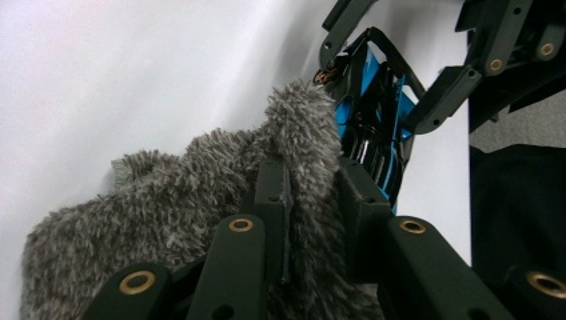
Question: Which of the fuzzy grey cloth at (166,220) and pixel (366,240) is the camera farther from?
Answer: the fuzzy grey cloth at (166,220)

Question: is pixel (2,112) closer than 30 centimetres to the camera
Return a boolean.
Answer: true

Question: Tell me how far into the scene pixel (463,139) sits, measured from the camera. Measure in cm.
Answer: 21.6 centimetres

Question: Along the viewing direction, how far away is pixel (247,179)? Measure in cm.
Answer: 9.9 centimetres

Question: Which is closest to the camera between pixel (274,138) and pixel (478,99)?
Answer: pixel (274,138)

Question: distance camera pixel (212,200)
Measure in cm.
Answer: 9.9 centimetres

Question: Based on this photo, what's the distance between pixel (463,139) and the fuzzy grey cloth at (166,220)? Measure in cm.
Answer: 21.4 centimetres

